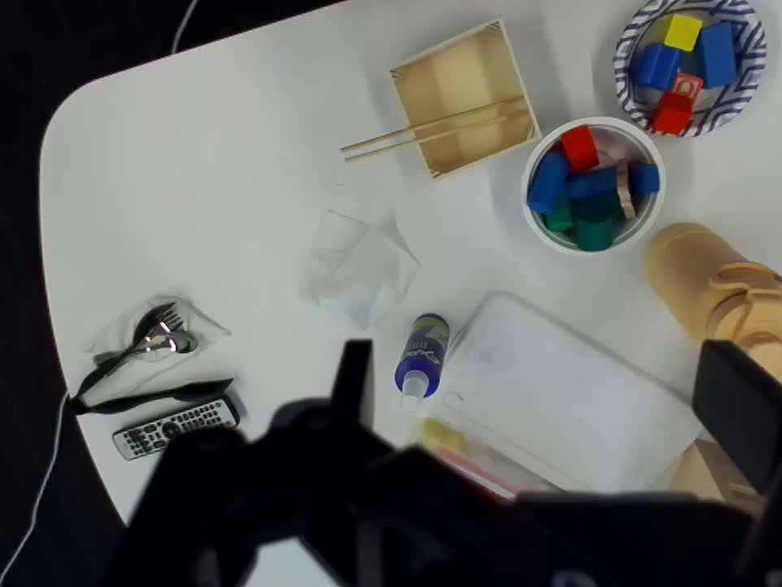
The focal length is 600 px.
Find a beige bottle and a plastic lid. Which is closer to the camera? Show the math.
Beige bottle: pixel (722, 292), depth ≈ 52.5 cm
Plastic lid: pixel (414, 384), depth ≈ 64.3 cm
Compare the depths: 52.5 < 64.3
Closer: beige bottle
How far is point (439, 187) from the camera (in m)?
0.73
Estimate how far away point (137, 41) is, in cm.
153.1
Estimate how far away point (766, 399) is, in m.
0.13
